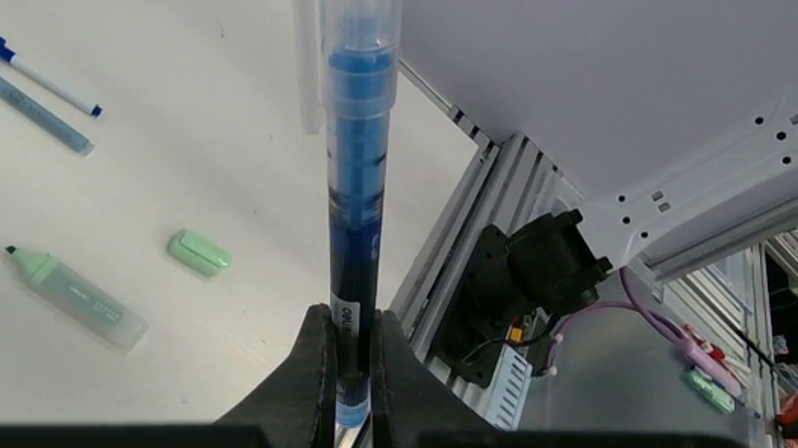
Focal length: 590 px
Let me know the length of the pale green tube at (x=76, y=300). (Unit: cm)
I'd put the pale green tube at (x=76, y=300) at 10.3 cm.

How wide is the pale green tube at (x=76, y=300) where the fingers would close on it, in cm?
Roughly 2.4 cm.

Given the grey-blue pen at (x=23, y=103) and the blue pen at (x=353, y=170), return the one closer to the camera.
The blue pen sits closer.

